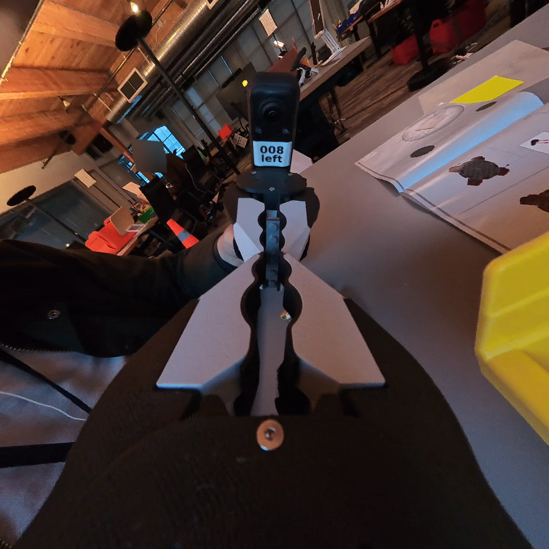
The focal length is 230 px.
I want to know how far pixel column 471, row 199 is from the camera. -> 9.6 inches.
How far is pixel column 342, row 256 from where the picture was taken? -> 12.1 inches.
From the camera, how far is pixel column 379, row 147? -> 18.0 inches.
